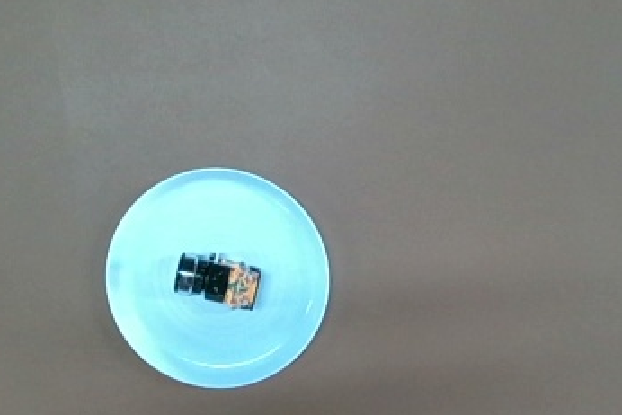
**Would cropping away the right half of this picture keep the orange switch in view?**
yes

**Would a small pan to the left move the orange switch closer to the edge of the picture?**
no

